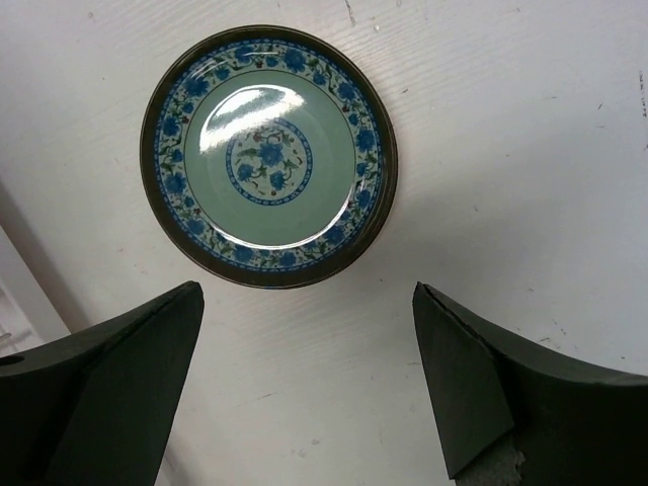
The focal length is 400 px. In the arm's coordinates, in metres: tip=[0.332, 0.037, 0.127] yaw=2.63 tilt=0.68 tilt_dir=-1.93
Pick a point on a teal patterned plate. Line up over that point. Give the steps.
Teal patterned plate: pixel (269, 152)
Spot straight below the gripper: (334, 240)
Offset right in the picture: about -0.041 m
Offset up in the picture: about 0.054 m
Picture right, in the arm's axes = (cos(yaw), sin(yaw)) = (cos(2.63), sin(2.63)) = (-0.872, 0.490)
Picture up, in the arm's axes = (-sin(yaw), cos(yaw)) = (-0.490, -0.872)
Move = offset right * picture right + offset up * picture up = -0.041 * (-0.872, 0.490) + 0.054 * (-0.490, -0.872) = (0.009, -0.067) m
Target = tip + move = (0.332, 0.037) + (0.009, -0.067) = (0.341, -0.030) m
Distance to move = sqrt(0.009^2 + (-0.067)^2) = 0.068 m
Lined up before moving (within 0.02 m)? 0.068 >= 0.02, so no
